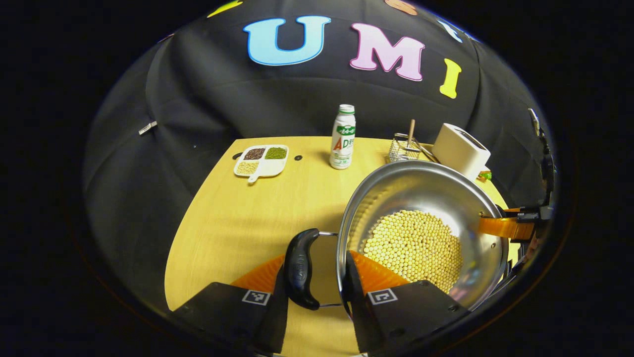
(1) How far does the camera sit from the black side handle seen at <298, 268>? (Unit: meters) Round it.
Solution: About 0.10m.
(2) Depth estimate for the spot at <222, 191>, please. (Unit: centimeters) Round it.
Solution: It's about 39cm away.
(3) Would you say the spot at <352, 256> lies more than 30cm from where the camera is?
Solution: No
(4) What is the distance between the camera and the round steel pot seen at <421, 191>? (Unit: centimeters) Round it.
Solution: Depth: 22cm.
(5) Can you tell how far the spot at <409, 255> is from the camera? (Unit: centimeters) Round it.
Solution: 17cm or so.
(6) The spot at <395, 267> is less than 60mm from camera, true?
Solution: No
